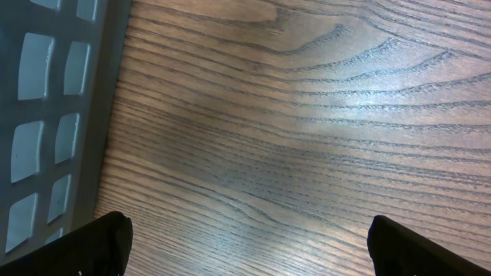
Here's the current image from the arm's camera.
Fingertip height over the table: 77 millimetres
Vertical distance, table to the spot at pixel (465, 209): 0 millimetres
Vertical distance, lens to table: 163 millimetres
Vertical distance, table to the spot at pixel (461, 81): 0 millimetres
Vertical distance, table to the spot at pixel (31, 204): 72 millimetres
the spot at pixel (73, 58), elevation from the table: 56 millimetres
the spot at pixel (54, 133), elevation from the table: 63 millimetres
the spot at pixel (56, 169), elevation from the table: 59 millimetres
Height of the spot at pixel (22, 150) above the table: 79 millimetres
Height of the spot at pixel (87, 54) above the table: 48 millimetres
